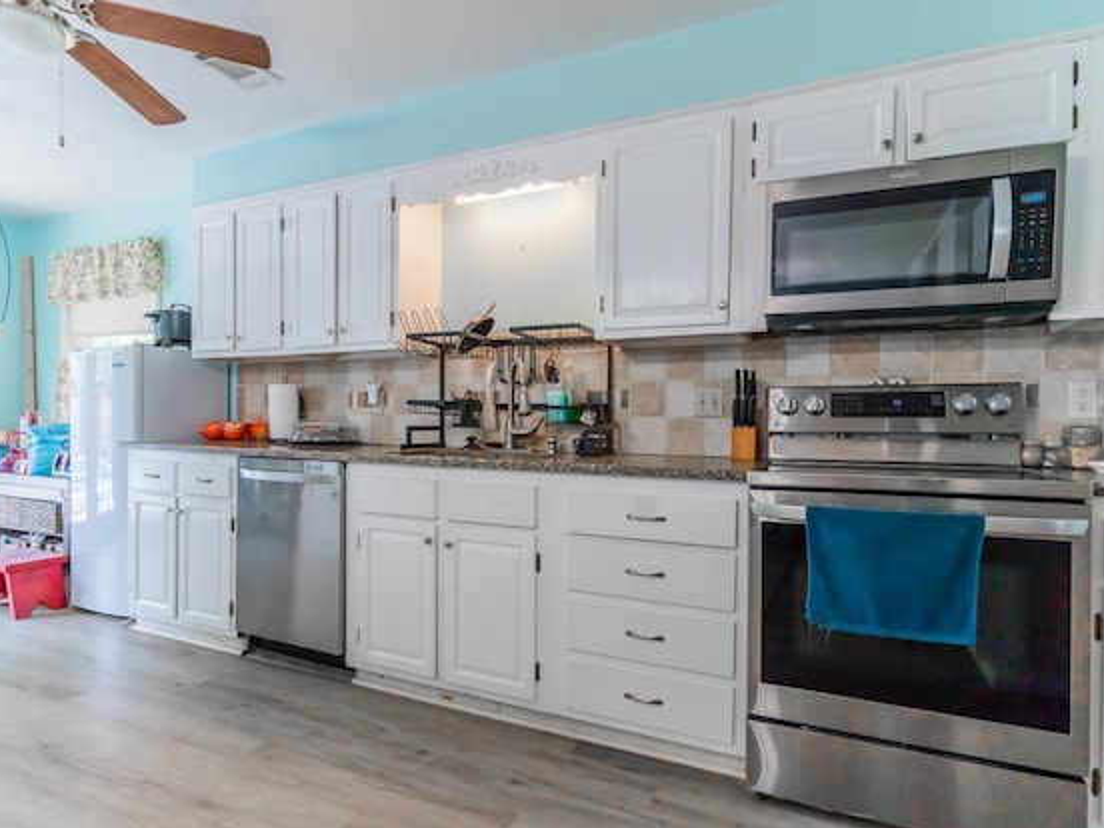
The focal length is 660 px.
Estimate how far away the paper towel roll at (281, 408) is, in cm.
363.5
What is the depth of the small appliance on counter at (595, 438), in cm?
268.4
